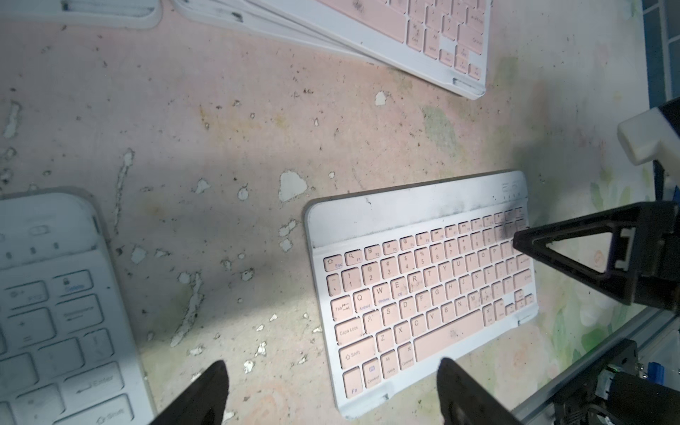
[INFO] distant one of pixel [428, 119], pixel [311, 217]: pixel [428, 119]
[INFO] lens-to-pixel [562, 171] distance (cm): 28
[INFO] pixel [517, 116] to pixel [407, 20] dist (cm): 16
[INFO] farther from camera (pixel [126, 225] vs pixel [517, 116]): pixel [517, 116]
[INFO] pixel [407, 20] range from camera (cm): 18
